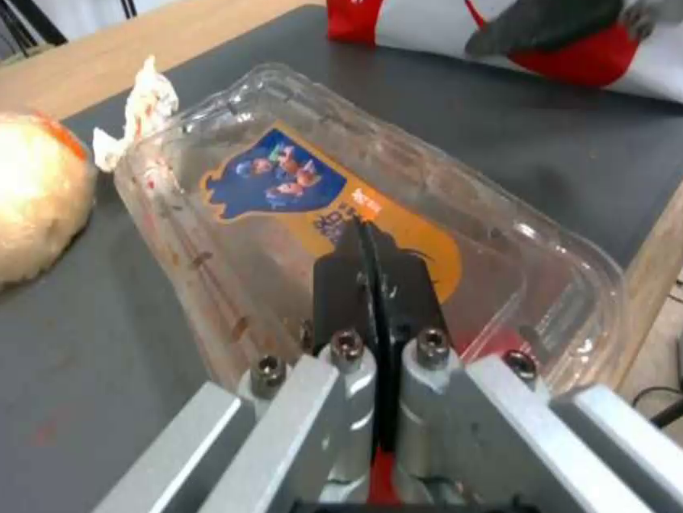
Which has more distance from the camera: the spot at column 52, row 487 or the spot at column 493, row 125?
A) the spot at column 52, row 487
B) the spot at column 493, row 125

B

How much distance lies between the spot at column 464, row 441 and the spot at column 680, row 360, point to point?
A) 547 millimeters
B) 1129 millimeters

B

The spot at column 643, row 204 is further than the spot at column 464, row 441 by how much?
A) 50 millimeters
B) 92 millimeters
C) 28 millimeters

B

Give me the depth of the spot at column 227, row 267.
A) 111 millimeters
B) 66 millimeters
C) 186 millimeters

C

how far apart the spot at column 643, row 204 and the spot at column 52, row 487
A) 439 millimeters
B) 252 millimeters

B

How far does the camera sit from the spot at column 27, row 186?
A) 394 millimeters
B) 183 millimeters

B

From this vantage point, how far off is the spot at column 680, row 360?
A) 510 millimeters
B) 919 millimeters
C) 157 millimeters
D) 283 millimeters

B

Say how far the spot at column 27, row 186 is from the spot at column 227, row 267.
A) 154 millimeters
B) 46 millimeters
C) 69 millimeters
D) 103 millimeters

D

